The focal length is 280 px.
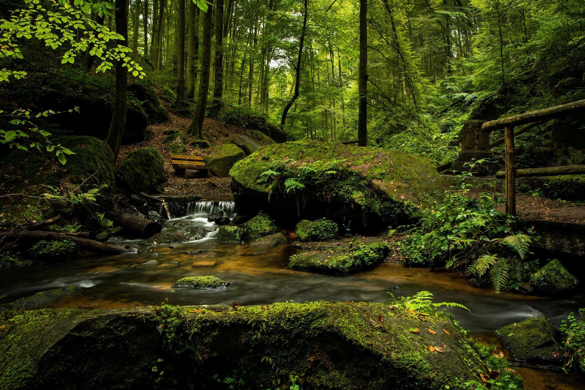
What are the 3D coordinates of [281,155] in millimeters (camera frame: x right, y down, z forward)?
(-390, -1356, 9641)

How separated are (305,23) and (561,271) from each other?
62.5 ft

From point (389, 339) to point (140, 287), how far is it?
4.63 metres

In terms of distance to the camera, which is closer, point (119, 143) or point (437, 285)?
point (437, 285)

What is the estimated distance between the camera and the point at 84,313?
218cm

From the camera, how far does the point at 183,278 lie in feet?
17.0

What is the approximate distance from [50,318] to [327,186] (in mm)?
6567

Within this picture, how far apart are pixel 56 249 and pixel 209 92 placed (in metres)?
20.8

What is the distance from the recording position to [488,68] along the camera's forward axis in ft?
41.9

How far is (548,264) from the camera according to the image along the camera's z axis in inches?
164

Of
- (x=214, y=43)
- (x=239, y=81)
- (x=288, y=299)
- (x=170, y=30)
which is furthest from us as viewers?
(x=170, y=30)

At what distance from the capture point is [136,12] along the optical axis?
23.0 m

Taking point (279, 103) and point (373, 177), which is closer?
point (373, 177)

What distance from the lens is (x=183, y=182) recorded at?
552 inches

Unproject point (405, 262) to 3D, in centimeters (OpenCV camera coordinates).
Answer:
(230, 137, 577)

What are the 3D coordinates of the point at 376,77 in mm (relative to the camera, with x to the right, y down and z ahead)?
(5801, -8109, 19469)

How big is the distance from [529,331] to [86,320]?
13.2 feet

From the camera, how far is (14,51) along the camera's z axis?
13.4ft

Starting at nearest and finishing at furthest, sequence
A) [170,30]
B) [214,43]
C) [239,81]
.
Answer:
1. [214,43]
2. [239,81]
3. [170,30]

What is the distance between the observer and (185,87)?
2014cm

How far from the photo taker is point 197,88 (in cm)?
2500

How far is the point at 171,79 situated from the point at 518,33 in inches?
843

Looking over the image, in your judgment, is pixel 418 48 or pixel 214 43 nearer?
pixel 214 43
